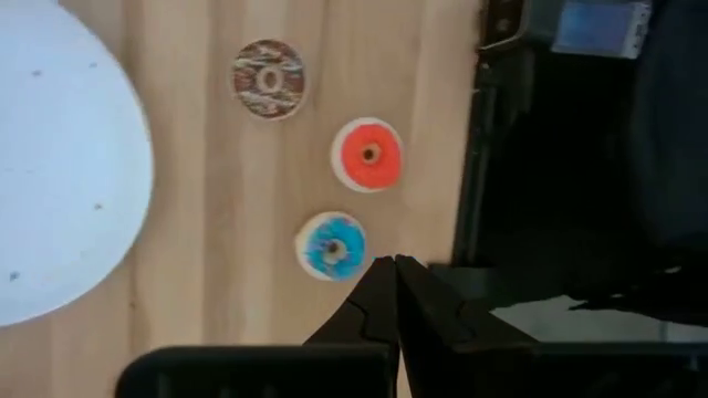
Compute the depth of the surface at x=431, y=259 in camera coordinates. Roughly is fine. 28 cm
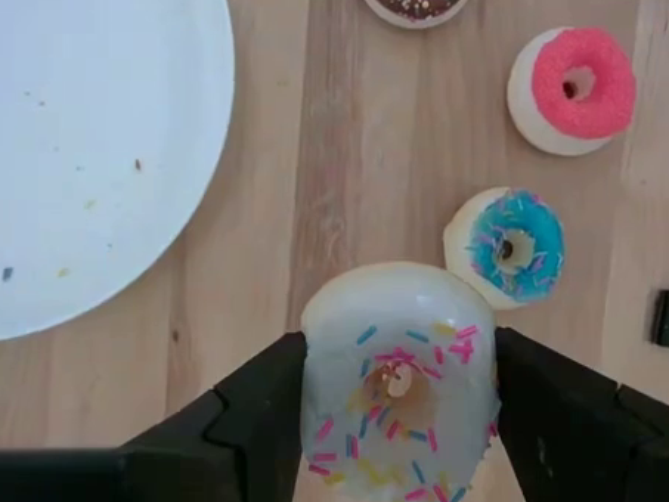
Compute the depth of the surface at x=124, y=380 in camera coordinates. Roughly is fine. 19 cm
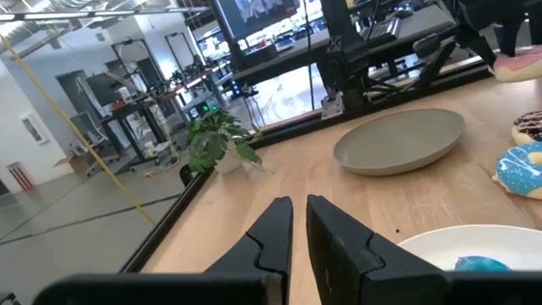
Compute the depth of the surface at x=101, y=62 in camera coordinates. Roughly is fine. 444 cm
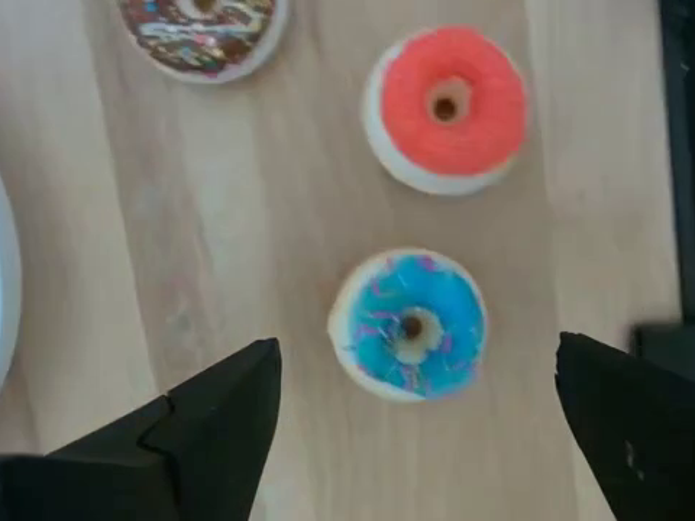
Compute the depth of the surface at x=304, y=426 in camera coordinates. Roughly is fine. 16 cm
